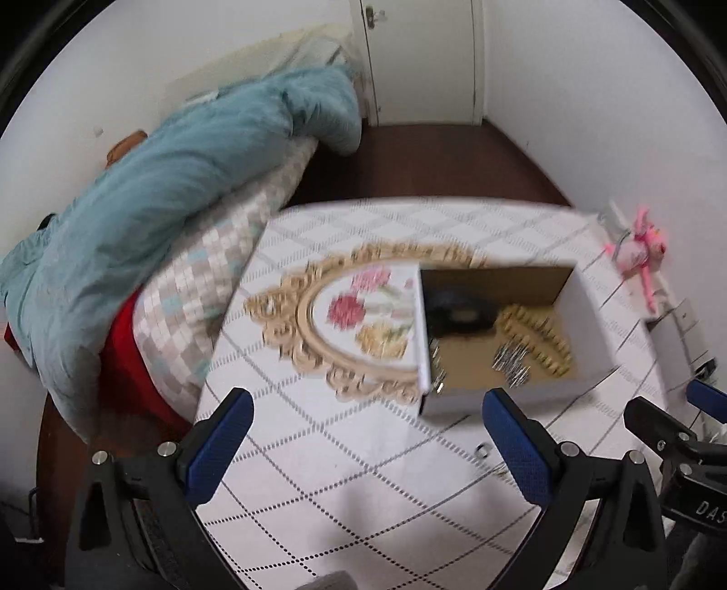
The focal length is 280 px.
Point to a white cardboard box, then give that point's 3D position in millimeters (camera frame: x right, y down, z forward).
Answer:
[590,309], at (212, 1, 200)

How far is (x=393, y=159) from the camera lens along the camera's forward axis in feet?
4.705

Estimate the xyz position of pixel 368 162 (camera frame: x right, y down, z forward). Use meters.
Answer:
(0.011, -0.833, 1.438)

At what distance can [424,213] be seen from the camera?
39.9cm

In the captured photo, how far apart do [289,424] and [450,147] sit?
1.799 m

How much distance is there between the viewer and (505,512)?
0.549 feet

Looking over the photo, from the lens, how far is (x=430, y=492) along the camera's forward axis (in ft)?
0.626

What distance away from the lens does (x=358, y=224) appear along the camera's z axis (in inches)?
15.70

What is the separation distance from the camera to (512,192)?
1.154 meters

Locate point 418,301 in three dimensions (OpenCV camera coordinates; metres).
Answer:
(0.041, -0.006, 0.220)

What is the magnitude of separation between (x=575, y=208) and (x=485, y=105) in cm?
135.0

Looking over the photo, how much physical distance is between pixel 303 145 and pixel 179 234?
482 mm

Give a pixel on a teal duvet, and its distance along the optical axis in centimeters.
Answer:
[159,199], 29.8 centimeters

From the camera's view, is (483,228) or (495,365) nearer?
(495,365)

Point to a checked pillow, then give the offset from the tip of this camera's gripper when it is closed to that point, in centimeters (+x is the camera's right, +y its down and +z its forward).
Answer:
(204, 290), offset (-22.8, -6.0, 21.5)

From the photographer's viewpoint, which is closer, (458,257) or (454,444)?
(454,444)

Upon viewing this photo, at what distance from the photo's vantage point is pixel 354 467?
8.34 inches

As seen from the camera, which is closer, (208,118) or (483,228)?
(483,228)

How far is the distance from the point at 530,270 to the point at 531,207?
23.7 centimetres

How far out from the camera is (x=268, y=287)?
0.345 meters
